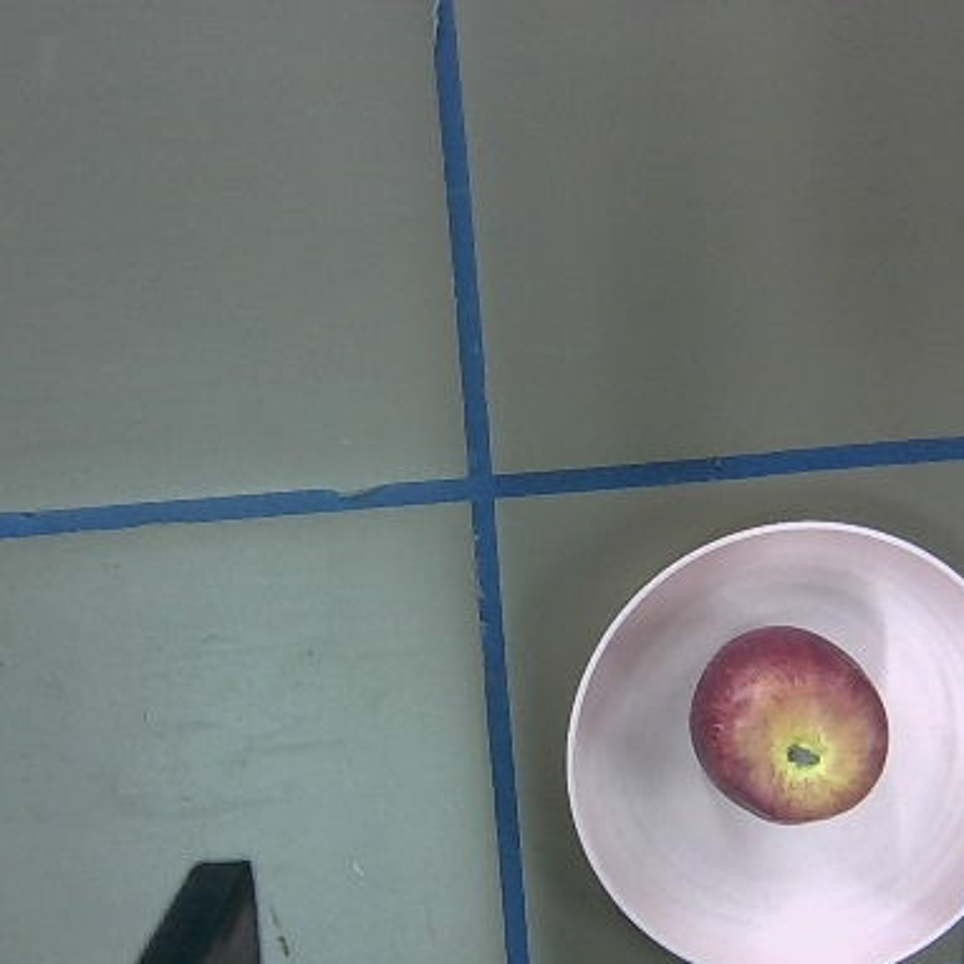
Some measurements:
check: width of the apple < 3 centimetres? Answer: No
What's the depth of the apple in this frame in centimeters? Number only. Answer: 44
